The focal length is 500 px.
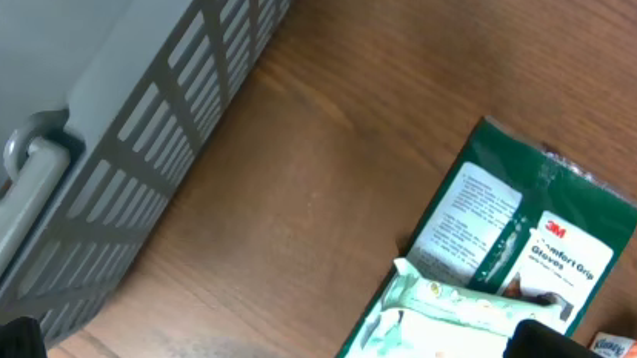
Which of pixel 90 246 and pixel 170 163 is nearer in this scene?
pixel 90 246

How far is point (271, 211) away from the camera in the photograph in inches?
15.72

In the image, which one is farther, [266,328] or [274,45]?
[274,45]

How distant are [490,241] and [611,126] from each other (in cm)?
14.8

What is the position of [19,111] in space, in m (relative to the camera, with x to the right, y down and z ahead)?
(-0.241, -0.054, 0.378)

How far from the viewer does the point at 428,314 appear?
0.353 m

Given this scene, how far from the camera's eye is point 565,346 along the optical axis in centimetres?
8.4

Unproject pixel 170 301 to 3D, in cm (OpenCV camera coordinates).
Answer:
(-11.6, 9.6, 38.1)

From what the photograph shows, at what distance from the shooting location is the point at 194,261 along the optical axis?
0.388 metres

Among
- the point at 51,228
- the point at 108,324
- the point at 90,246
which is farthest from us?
the point at 108,324

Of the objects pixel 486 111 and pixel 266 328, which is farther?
pixel 486 111

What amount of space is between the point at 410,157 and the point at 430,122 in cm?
3.5

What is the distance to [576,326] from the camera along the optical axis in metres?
0.395

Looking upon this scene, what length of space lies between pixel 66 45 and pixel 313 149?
8.68 inches

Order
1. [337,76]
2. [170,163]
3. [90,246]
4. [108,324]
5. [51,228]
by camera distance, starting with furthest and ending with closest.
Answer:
[337,76] > [108,324] > [170,163] > [90,246] > [51,228]

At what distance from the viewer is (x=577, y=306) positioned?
1.288ft

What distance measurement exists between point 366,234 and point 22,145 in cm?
30.1

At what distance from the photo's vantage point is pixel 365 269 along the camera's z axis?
1.299 feet

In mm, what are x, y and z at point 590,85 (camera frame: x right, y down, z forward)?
(226, -79, 438)

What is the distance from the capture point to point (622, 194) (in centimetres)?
41.8

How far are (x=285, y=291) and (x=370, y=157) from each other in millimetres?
127

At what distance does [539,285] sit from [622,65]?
8.08 inches

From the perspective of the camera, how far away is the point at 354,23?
17.09 inches
